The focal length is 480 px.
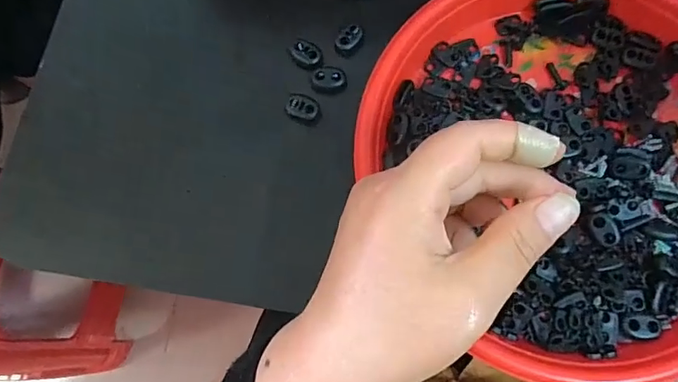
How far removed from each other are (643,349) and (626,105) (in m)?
0.14

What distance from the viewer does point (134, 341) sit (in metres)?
0.96

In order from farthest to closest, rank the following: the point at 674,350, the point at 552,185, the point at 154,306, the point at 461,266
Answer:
the point at 154,306 > the point at 674,350 > the point at 552,185 > the point at 461,266

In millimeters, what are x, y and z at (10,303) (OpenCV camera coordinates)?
(-626, 214, 982)

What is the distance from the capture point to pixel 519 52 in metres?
0.30

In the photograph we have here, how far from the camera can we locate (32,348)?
0.74m

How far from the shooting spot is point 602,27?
295mm

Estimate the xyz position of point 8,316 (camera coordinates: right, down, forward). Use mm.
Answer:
(-630, 239, 986)

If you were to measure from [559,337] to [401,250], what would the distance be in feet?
0.42

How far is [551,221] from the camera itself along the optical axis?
0.635ft

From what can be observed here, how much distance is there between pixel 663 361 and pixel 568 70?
0.571ft

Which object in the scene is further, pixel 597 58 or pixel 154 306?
pixel 154 306

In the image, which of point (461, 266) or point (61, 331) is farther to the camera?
point (61, 331)

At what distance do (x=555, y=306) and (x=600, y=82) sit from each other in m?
0.14

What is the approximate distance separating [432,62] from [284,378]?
204 mm

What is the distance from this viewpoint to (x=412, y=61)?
0.991 feet

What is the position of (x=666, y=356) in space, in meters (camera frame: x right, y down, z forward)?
(0.170, 0.086, 0.242)

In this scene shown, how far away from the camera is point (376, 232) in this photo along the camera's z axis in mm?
188

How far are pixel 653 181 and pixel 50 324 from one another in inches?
45.10

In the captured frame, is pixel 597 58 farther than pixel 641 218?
Yes

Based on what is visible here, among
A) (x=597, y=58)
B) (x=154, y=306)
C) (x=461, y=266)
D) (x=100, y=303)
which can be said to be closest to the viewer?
(x=461, y=266)

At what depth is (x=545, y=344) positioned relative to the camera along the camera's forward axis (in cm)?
25.6

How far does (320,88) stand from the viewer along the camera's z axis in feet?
1.00
